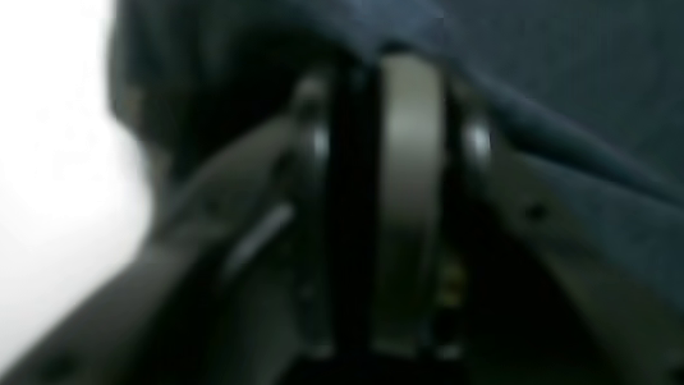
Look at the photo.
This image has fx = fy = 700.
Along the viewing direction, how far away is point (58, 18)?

Approx. 6.0 in.

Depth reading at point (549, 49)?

Approx. 8.0 in.

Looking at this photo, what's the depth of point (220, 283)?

Approx. 3.0 in.

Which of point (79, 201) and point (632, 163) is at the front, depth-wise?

Point (79, 201).

